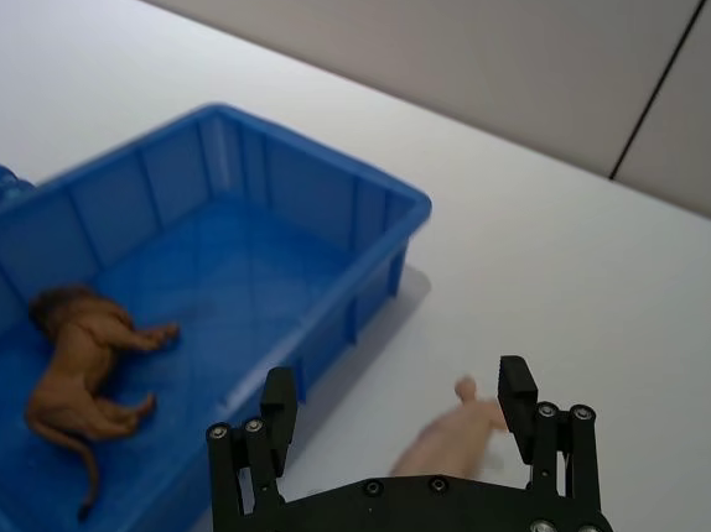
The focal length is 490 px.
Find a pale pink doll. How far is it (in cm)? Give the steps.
Location: (446, 438)
Edges: (428, 424), (482, 465)
Size in pixels = √((482 − 428)² + (465 − 424)²) = 68 px
True size ≈ 2.8 cm
Distance = focal length × true size ÷ size in pixels = 490 × 2.8 ÷ 68 = 20.2 cm
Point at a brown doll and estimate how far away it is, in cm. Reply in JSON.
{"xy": [81, 361], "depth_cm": 22.8}
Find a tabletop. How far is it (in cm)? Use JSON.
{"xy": [610, 275], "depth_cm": 36.1}
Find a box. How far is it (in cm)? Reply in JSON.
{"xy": [323, 152], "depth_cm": 30.8}
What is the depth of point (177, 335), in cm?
27.9
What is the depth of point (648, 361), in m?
0.31
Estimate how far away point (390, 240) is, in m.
0.26
